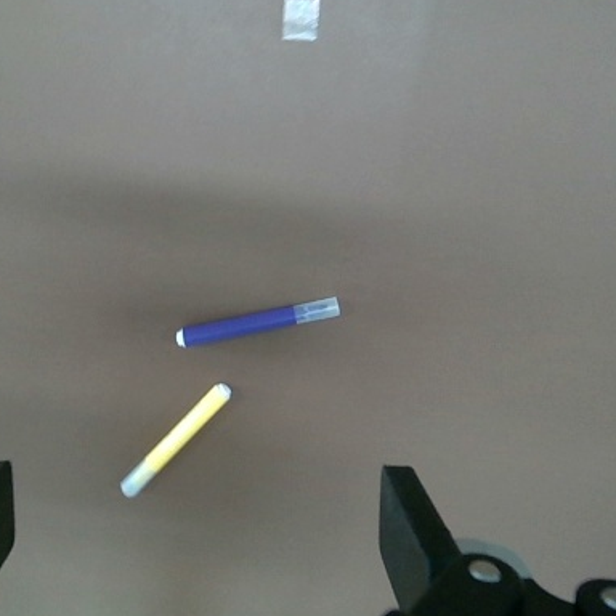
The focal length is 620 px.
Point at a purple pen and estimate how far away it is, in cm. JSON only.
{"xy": [220, 331], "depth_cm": 50.4}
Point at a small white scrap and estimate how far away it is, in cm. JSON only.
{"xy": [302, 10], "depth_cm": 44.9}
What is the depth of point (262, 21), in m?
0.451
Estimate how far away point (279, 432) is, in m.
0.530
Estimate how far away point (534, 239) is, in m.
0.487
